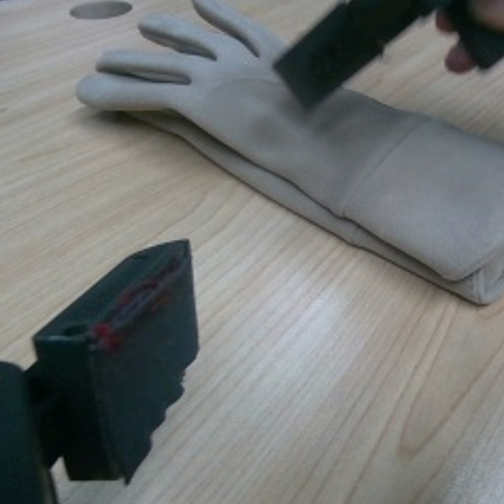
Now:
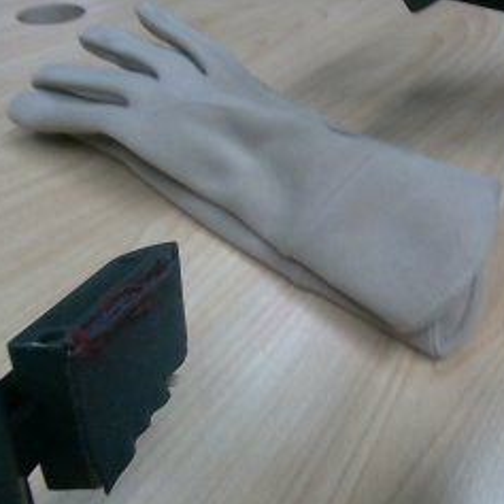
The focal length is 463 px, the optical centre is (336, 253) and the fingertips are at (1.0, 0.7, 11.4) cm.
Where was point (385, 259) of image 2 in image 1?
[432, 215]
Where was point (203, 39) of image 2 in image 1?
[253, 24]
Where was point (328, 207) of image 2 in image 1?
[377, 171]
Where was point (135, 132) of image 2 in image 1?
[198, 107]
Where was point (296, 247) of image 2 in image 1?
[349, 207]
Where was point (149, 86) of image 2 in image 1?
[209, 66]
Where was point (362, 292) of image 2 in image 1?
[411, 244]
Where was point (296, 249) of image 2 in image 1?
[349, 209]
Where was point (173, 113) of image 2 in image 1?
[231, 89]
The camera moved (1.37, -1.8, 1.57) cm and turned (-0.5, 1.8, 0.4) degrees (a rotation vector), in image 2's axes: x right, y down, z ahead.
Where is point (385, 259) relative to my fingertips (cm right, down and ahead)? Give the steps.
Match in image 1: (432, 215)
Lens distortion: small
Corrected for the turn = (432, 215) rotated by (0.5, -1.8, -0.4) degrees = (417, 211)
Disparity in y = 211 − 259 = -48 px
Pixels from centre = 211 − 253 = -42 px
Depth = (focal length × move down − pixels from centre × move ahead) / disparity = (463 × (-1.8) − (-42) × 1.57) / (-48) = (-833.4 − (-65.94)) / (-48) = -767.46 / (-48) = 16.0 cm
Right of the camera = (x − centre x) × depth / focal length = (385 − 336) × 16.0 / 463 = 1.7 cm
Down from the camera = (y − centre y) × depth / focal length = (259 − 253) × 16.0 / 463 = 0.2 cm
From the fingertips = (right, down, depth) − fingertips = (1.7, 0.2, 16.0) − (1.0, 0.7, 11.4) = (0.7, -0.5, 4.6) cm
Would the fingertips close on that exact spot? no
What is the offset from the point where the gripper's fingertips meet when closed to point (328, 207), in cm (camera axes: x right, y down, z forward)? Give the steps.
Match in image 1: (377, 171)
Lens distortion: small
Corrected for the turn = (377, 171) rotated by (0.5, -1.8, -0.4) degrees = (362, 167)
Disparity in y = 167 − 207 = -40 px
Pixels from centre = 167 − 253 = -86 px
Depth = (focal length × move down − pixels from centre × move ahead) / disparity = (463 × (-1.8) − (-86) × 1.57) / (-40) = (-833.4 − (-135.02)) / (-40) = -698.38 / (-40) = 17.5 cm
Right of the camera = (x − centre x) × depth / focal length = (328 − 336) × 17.5 / 463 = -0.3 cm
Down from the camera = (y − centre y) × depth / focal length = (207 − 253) × 17.5 / 463 = -1.7 cm
From the fingertips = (right, down, depth) − fingertips = (-0.3, -1.7, 17.5) − (1.0, 0.7, 11.4) = (-1.3, -2.4, 6.1) cm
Would the fingertips close on that exact spot? no
